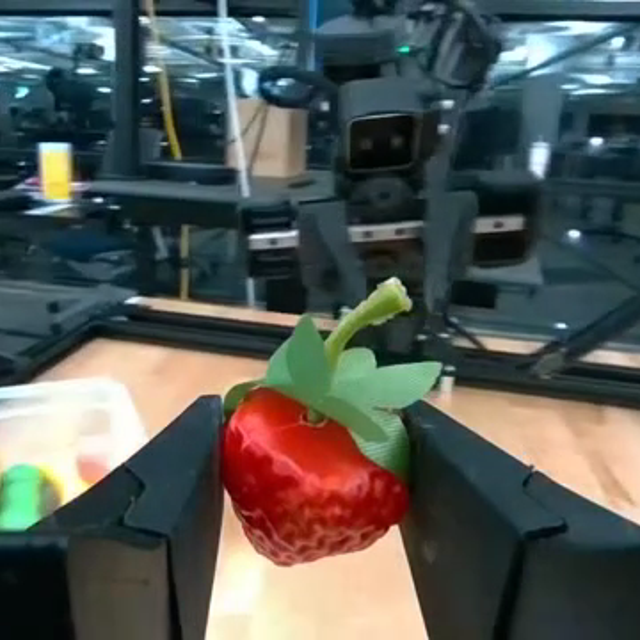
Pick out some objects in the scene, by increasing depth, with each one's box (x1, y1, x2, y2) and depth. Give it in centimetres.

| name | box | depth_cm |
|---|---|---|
| red toy | [220, 279, 441, 565] | 8.6 |
| yellow toy fruit | [39, 464, 89, 508] | 35.5 |
| cardboard box | [228, 98, 308, 178] | 113.7 |
| yellow box | [37, 142, 73, 201] | 204.8 |

